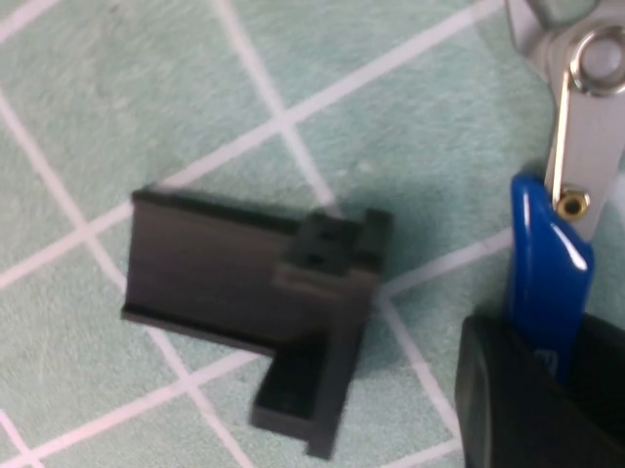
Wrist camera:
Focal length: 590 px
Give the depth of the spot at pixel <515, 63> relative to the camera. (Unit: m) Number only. 0.106
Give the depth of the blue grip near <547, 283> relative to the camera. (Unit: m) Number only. 0.106
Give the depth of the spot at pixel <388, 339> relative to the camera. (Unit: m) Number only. 0.127
